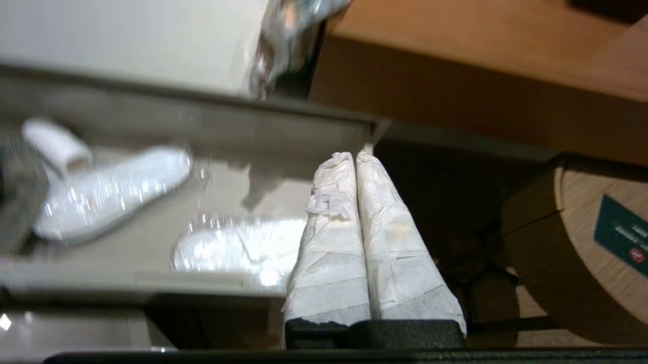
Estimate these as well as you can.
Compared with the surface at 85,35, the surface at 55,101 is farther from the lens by 73 millimetres.
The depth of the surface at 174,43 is 497 millimetres.
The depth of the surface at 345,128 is 604 millimetres.
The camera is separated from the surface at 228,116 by 581 millimetres.
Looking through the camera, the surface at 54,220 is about 511 millimetres away.
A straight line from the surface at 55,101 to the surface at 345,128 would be 494 millimetres long.
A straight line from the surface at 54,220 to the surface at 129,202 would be 105 millimetres long.
